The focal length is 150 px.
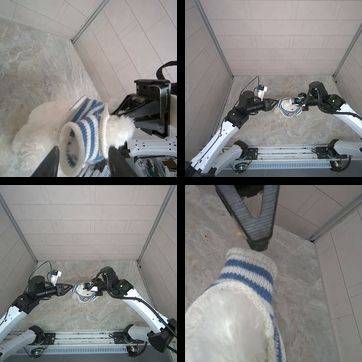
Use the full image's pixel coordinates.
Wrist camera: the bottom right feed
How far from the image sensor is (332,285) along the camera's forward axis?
0.750m

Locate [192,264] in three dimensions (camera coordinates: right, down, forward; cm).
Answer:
(-23.0, -2.6, 40.1)

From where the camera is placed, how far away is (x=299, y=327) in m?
0.550

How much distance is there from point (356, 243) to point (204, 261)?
0.610m

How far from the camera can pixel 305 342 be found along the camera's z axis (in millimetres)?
539

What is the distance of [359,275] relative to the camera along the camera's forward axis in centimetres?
68.3

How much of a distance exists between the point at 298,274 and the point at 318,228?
31.3cm

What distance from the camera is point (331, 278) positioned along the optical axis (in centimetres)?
76.8

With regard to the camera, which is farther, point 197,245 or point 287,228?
point 287,228

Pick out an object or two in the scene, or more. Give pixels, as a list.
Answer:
- blue-and-white striped shirt (277,349)

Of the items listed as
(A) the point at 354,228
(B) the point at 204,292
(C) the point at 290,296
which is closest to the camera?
(B) the point at 204,292

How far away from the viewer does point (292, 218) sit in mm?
810

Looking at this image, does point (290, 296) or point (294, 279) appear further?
point (294, 279)

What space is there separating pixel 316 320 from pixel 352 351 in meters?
0.151

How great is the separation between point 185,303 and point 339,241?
70.1cm

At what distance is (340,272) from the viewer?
746 millimetres

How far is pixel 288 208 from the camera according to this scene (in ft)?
2.513

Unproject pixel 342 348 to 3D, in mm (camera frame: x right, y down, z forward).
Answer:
(248, 264, 635)
